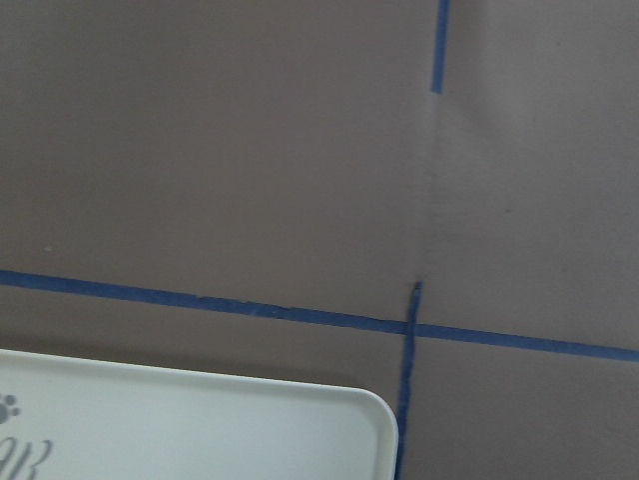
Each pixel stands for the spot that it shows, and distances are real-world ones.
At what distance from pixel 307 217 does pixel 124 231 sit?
136mm

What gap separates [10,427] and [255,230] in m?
0.209

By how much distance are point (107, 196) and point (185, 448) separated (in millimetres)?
188

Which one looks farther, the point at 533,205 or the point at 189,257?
the point at 533,205

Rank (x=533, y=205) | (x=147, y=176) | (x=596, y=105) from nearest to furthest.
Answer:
(x=147, y=176) → (x=533, y=205) → (x=596, y=105)

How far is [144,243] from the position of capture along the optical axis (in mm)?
341

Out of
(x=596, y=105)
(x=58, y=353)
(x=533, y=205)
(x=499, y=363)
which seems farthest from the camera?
(x=596, y=105)

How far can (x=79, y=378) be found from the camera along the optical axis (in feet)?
1.036

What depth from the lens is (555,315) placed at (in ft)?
1.298

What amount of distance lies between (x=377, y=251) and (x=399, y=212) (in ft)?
0.127

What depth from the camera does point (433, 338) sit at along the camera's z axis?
0.372 m

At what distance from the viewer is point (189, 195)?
1.160 ft

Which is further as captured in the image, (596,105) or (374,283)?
(596,105)

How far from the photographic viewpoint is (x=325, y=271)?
364 mm

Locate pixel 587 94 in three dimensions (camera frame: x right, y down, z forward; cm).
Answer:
(25.6, -14.1, 44.2)

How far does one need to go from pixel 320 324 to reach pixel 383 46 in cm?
24.7

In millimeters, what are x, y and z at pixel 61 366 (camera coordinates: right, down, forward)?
(-175, 84, 313)

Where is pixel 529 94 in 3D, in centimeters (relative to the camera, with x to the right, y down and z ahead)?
(19.4, -13.7, 42.9)

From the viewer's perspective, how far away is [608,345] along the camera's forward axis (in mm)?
401

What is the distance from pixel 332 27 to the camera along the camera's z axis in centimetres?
40.2

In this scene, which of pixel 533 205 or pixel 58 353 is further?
pixel 533 205

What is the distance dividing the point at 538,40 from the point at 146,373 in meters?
0.450

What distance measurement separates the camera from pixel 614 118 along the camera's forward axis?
1.455 feet
